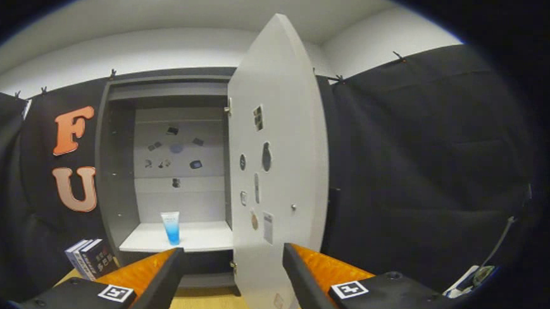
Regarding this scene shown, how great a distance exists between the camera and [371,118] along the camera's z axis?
1192 mm

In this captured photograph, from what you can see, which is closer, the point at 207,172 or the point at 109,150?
the point at 109,150

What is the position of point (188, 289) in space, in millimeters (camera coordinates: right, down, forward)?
(-295, 569, 560)

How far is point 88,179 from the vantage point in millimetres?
739

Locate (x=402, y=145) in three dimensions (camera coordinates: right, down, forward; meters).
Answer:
(0.730, -0.086, 1.012)

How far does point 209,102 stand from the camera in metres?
0.69

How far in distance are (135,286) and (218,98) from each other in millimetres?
673

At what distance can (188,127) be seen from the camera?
821mm

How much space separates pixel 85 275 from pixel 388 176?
5.173 feet

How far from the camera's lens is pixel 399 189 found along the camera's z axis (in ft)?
3.29

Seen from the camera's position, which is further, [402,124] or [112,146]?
[402,124]

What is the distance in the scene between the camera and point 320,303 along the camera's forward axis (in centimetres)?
7.0

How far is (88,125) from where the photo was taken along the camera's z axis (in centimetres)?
78.2

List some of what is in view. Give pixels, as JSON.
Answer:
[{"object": "cabinet", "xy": [122, 152]}, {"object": "door", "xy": [276, 172]}]

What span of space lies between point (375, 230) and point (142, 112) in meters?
1.43

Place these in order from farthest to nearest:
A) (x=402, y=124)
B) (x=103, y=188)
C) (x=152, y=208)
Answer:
(x=402, y=124), (x=152, y=208), (x=103, y=188)

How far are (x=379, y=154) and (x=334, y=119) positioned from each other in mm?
403

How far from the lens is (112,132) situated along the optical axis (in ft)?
1.61
